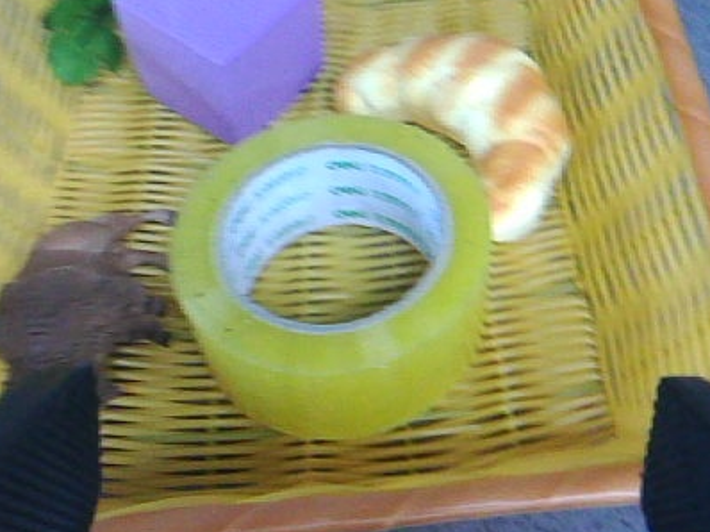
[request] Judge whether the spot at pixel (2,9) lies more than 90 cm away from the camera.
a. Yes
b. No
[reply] b
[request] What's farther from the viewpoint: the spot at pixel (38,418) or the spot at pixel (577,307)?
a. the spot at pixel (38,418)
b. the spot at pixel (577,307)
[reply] b
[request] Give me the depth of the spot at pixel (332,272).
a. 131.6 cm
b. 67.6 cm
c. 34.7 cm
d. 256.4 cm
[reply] c
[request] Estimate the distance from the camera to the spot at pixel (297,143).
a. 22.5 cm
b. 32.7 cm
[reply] b
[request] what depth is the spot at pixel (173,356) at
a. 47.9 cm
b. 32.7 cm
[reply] b
